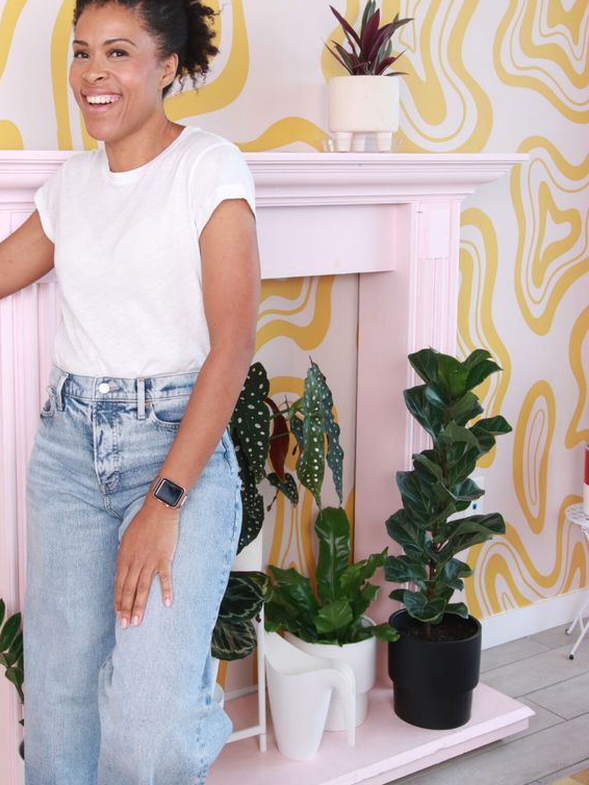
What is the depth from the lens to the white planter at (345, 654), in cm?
244.7
